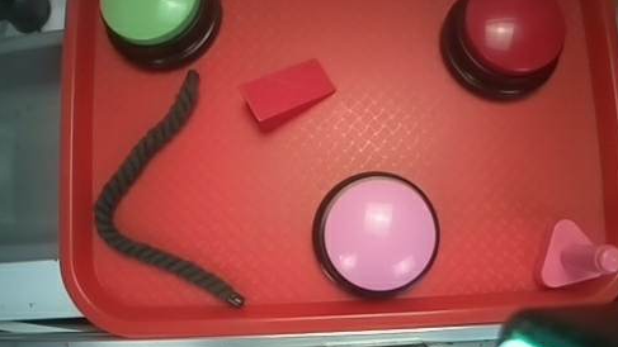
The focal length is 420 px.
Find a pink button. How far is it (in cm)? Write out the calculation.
Pixel: (377, 223)
Edge pixels: (376, 174), (376, 295)
Size in the image = 295 − 174 = 121 px
True size ≈ 7.9 cm
Depth = focal length × true size ÷ size in the image = 420 × 7.9 ÷ 121 = 27.4 cm
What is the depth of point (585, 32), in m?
0.308
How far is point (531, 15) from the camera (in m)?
0.272
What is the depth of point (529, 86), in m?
0.293
